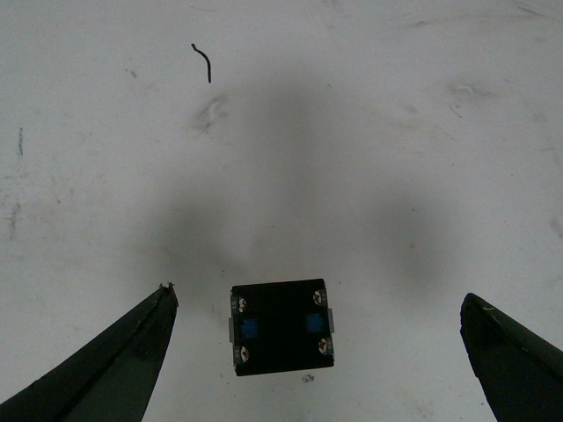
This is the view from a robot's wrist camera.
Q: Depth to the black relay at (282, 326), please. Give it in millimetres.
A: about 116 millimetres
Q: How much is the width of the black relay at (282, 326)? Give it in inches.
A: about 1.4 inches
